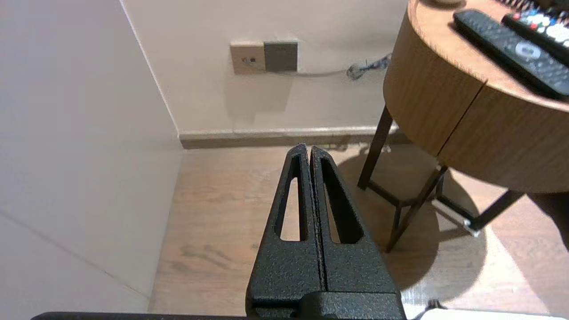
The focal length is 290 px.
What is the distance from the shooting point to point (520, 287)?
0.74 meters

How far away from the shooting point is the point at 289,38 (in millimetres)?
786

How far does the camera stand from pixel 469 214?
2.823 feet

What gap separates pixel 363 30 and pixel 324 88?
0.707 feet

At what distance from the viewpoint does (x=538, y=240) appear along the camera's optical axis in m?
0.81

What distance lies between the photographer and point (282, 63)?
853 mm

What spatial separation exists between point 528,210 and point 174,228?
1079 millimetres

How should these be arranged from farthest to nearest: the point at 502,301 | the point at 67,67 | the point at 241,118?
the point at 241,118 → the point at 502,301 → the point at 67,67

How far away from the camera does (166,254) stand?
84.0 centimetres

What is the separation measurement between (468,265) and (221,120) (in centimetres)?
88.8

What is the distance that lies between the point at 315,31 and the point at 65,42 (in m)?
0.55

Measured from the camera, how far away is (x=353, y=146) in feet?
3.67

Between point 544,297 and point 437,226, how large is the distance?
285 mm

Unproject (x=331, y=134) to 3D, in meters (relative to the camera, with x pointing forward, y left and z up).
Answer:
(1.087, -0.177, 0.103)

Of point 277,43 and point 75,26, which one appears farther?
point 277,43

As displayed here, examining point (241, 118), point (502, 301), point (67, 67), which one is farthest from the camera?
point (241, 118)

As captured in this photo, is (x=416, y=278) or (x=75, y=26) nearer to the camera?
(x=75, y=26)

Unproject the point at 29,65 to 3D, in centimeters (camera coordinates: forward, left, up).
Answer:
(43.5, 38.3, 14.5)

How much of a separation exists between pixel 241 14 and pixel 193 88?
11.78 inches

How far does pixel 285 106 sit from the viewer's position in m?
0.99

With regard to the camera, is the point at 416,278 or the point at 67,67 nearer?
the point at 67,67

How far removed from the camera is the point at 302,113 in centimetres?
102.6

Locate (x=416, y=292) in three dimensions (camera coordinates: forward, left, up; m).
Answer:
(0.744, -0.343, -0.337)
